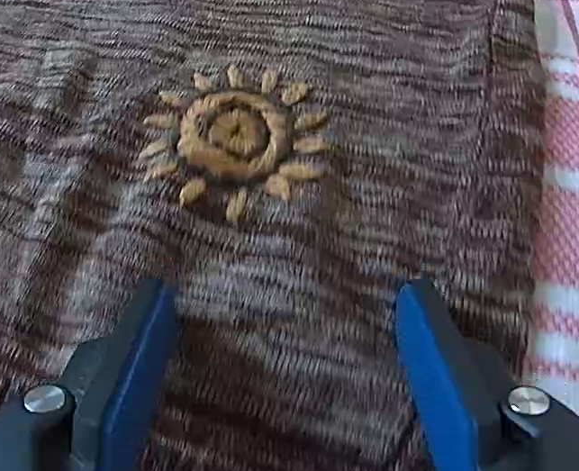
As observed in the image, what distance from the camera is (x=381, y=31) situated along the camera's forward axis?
0.562 ft

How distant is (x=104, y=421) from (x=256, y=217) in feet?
0.238

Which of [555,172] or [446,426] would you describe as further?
[555,172]

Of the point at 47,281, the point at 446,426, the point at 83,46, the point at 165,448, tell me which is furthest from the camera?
the point at 83,46

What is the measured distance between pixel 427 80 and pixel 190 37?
0.082 metres

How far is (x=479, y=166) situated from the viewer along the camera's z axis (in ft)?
0.450

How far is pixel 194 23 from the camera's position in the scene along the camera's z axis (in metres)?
0.184

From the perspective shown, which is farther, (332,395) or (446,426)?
(332,395)

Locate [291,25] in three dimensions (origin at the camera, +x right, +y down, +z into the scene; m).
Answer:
(0.001, -0.071, 0.179)

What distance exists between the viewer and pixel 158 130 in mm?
154

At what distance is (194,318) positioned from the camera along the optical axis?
125 millimetres

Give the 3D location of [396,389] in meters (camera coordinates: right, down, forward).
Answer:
(0.023, 0.033, 0.114)

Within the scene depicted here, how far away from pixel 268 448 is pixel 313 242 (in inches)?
1.93

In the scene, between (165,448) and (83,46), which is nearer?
(165,448)

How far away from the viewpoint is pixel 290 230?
134 mm

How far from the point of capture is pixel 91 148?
0.489ft

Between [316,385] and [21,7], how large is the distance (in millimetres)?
188

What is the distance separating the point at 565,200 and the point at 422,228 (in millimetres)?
44

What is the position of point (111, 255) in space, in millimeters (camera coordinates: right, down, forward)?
(-44, 6, 132)

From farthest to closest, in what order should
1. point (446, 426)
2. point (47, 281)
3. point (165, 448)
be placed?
point (47, 281), point (165, 448), point (446, 426)

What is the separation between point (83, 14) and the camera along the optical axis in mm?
192

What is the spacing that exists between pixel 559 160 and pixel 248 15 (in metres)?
0.117

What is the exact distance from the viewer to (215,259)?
132 millimetres
